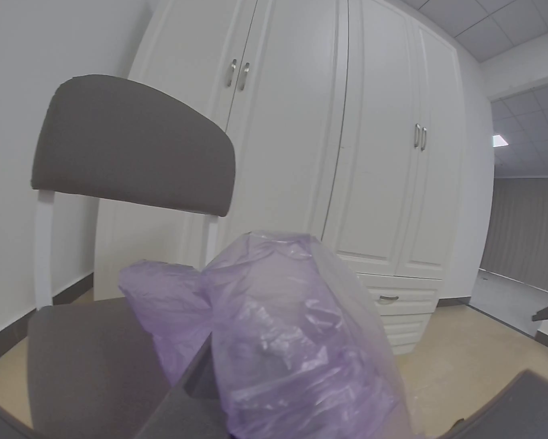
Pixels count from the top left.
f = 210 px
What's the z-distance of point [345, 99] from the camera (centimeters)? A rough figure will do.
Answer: 70 cm
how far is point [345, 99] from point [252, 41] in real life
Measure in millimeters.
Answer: 402 mm
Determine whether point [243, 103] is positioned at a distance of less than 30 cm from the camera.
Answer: nope
